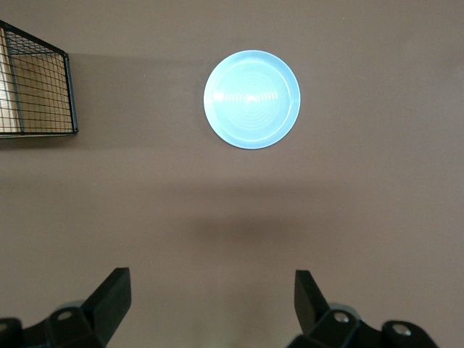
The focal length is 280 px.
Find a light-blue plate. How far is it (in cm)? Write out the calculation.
Location: (251, 90)
Opposite edges: (251, 50), (251, 148)
Apparent size = 148 − 50 = 98 px
Actual size ≈ 18.7 cm
Depth = focal length × actual size ÷ apparent size = 280 × 18.7 ÷ 98 = 53.4 cm
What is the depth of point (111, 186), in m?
0.585
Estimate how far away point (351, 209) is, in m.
0.589
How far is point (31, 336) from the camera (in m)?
0.102
